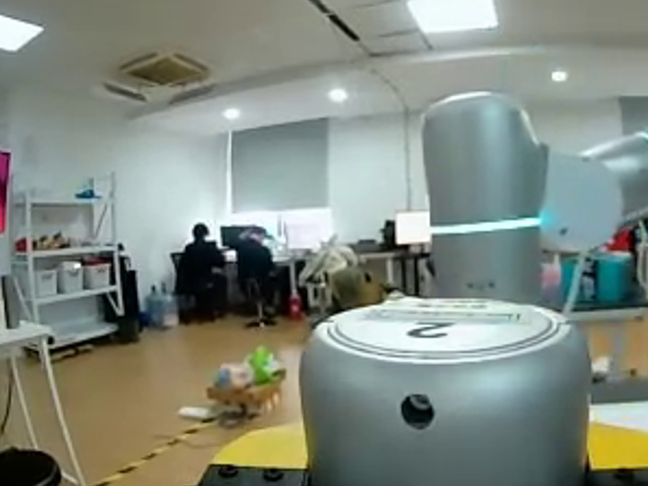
Is point column 618, row 103 located more distant from the camera compared to point column 339, row 380? -> Yes.
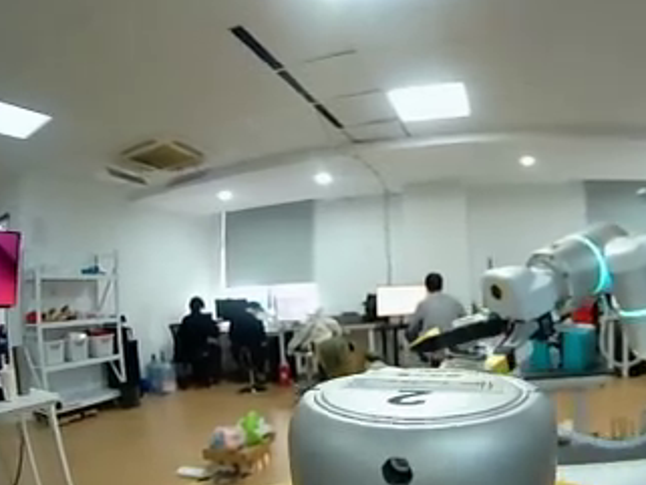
Is point column 312, row 97 located more distant from the camera compared to point column 236, row 435? -> Yes.
